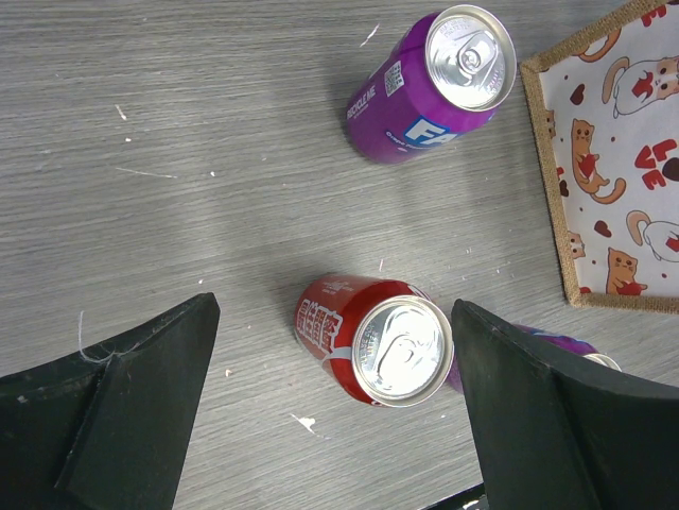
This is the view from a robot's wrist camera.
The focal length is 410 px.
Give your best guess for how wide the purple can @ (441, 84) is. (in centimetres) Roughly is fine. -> approx. 6 centimetres
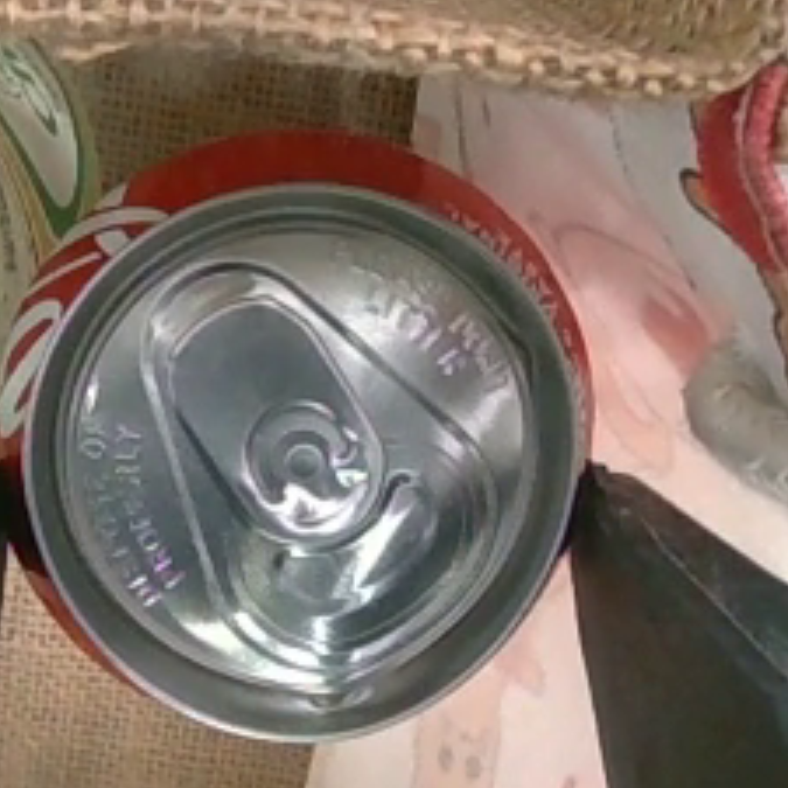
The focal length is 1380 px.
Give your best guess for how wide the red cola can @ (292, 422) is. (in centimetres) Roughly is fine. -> approx. 6 centimetres
